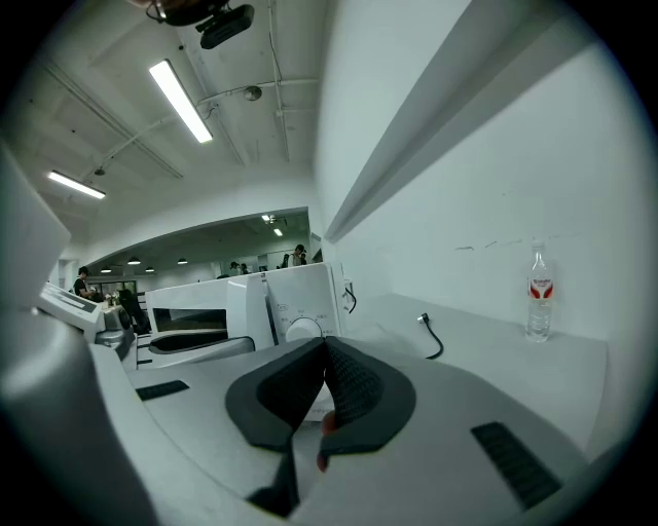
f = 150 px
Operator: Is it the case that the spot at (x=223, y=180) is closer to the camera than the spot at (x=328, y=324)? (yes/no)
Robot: No
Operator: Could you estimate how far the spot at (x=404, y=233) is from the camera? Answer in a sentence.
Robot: Seen from the camera, the spot at (x=404, y=233) lies at a depth of 0.772 meters.
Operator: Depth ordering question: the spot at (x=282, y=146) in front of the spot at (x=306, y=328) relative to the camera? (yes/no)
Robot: No
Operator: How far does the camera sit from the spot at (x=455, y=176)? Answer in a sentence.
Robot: The spot at (x=455, y=176) has a depth from the camera of 0.404 meters.
